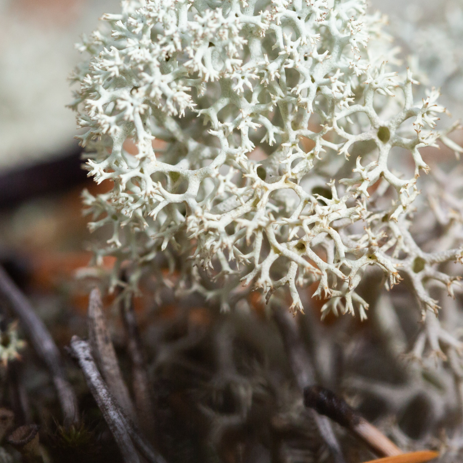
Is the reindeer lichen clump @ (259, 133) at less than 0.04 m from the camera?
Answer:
no
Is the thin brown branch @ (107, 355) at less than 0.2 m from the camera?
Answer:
yes
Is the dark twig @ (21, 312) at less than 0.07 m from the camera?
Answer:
no
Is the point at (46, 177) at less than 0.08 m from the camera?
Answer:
no
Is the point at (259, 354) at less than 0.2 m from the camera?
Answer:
yes
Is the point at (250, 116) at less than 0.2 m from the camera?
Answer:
yes
